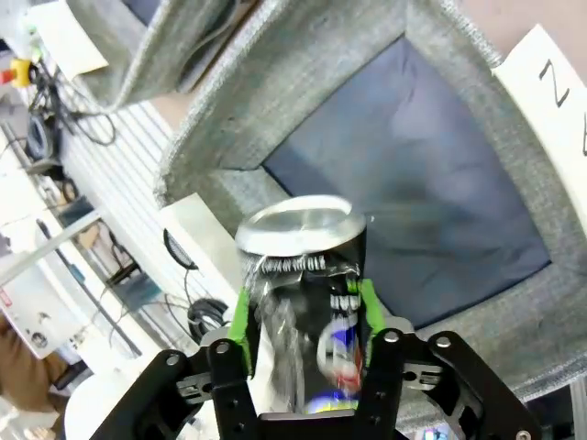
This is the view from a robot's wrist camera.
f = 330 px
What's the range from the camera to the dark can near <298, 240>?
About 12.7 centimeters.

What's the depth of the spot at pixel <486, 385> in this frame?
About 7.7 centimeters.

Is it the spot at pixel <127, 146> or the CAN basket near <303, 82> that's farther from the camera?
The spot at pixel <127, 146>.

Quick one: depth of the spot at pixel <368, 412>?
About 7.4 centimeters.

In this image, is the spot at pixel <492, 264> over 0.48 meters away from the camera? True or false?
False.

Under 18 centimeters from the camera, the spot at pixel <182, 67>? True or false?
False.

